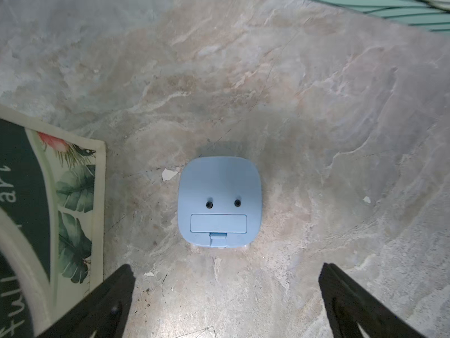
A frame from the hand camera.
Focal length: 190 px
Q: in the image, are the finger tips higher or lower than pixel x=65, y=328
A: Higher
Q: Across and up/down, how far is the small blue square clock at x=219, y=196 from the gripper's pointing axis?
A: Left 0.6 cm and down 2.9 cm
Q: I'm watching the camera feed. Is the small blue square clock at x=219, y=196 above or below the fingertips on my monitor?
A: Above
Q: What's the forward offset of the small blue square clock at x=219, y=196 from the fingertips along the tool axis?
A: Roughly 10.7 cm
